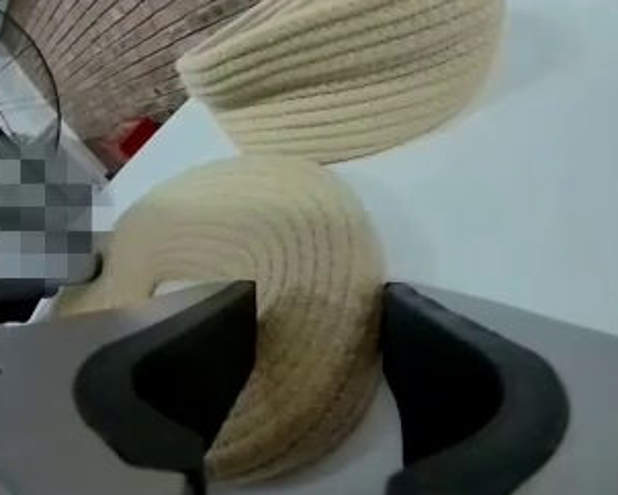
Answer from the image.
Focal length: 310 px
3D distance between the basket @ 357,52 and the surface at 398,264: 9.8 cm
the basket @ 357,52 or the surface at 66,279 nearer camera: The basket @ 357,52
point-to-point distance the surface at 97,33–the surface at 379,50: 150.1 cm
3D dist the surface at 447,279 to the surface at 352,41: 11.0 cm
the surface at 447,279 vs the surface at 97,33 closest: The surface at 447,279
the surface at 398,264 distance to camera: 12.9 cm
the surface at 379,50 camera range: 11.9 cm
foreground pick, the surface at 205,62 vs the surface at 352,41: The surface at 352,41
